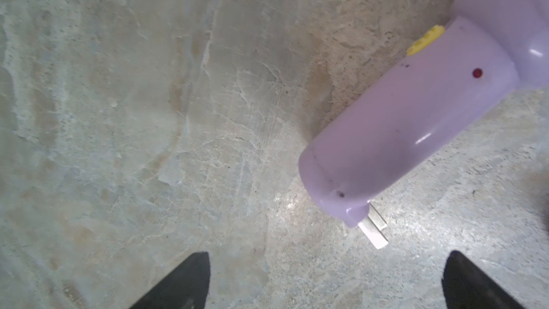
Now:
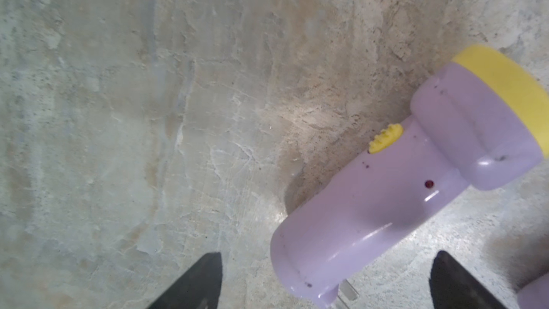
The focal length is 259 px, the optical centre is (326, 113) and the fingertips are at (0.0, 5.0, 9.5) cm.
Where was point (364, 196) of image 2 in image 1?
[406, 95]
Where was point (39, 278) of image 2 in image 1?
[60, 209]
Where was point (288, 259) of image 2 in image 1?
[319, 169]
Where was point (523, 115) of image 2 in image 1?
out of view
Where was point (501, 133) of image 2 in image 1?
out of view
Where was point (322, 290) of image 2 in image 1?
[352, 205]
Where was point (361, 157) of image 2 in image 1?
[399, 62]
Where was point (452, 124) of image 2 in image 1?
[506, 7]
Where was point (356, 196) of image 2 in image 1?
[397, 96]
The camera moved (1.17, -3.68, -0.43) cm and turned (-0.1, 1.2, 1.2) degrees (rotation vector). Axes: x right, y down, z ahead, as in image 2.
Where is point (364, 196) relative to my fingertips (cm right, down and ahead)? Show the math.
Same point in image 1: (406, 95)
Lens distortion: small
With the camera's turn undone = (406, 95) rotated by (0.1, -1.2, -1.2) degrees = (400, 93)
Parallax in y = 93 - 196 = -103 px
Pixels from centre = 93 - 113 = -20 px
Depth = (focal length * move down - pixels from centre * move ahead) / parallax = (259 * (-3.68) - (-20) * (-0.43)) / (-103) = (-953.12 - 8.6) / (-103) = -961.72 / (-103) = 9.3 cm
Right of the camera ~ 1.4 cm
Down from the camera ~ 2.8 cm
From the fingertips = (right, down, depth) - fingertips = (1.4, 2.8, 9.3) - (0.0, 5.0, 9.5) = (1.4, -2.2, -0.2) cm
Would the fingertips close on that exact spot? no
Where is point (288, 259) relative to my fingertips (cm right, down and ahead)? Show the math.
Same point in image 1: (319, 169)
Lens distortion: small
With the camera's turn undone = (319, 169) rotated by (0.1, -1.2, -1.2) degrees = (315, 169)
Parallax in y = 169 - 259 = -90 px
Pixels from centre = 169 - 113 = 56 px
Depth = (focal length * move down - pixels from centre * move ahead) / parallax = (259 * (-3.68) - 56 * (-0.43)) / (-90) = (-953.12 - (-24.08)) / (-90) = -929.04 / (-90) = 10.3 cm
Right of the camera ~ -1.5 cm
Down from the camera ~ 5.4 cm
From the fingertips = (right, down, depth) - fingertips = (-1.5, 5.4, 10.3) - (0.0, 5.0, 9.5) = (-1.5, 0.4, 0.8) cm
Would the fingertips close on that exact spot? maybe
